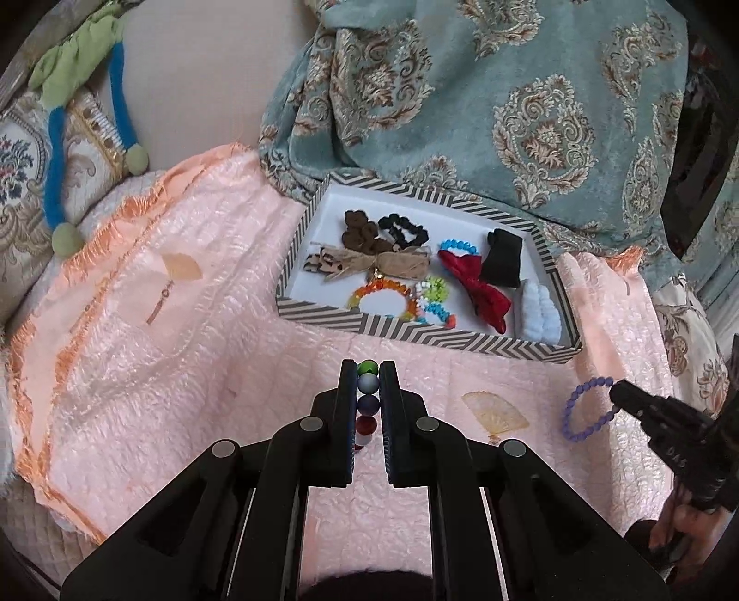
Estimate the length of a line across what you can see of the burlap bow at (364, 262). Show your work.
True span: about 13.4 cm
Edge pixels: (306, 262), (429, 264)
Span in pixels = sqrt((429 - 306)^2 + (264 - 262)^2) = 123 px
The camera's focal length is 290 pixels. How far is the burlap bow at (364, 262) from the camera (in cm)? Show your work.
Depth = focal length * true span / span in pixels = 290 * 13.4 / 123 = 31.6 cm
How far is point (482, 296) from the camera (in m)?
0.29
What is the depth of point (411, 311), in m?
0.29
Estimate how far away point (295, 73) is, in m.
0.33
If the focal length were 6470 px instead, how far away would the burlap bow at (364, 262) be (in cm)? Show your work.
Depth = focal length * true span / span in pixels = 6470 * 13.4 / 123 = 704.9 cm
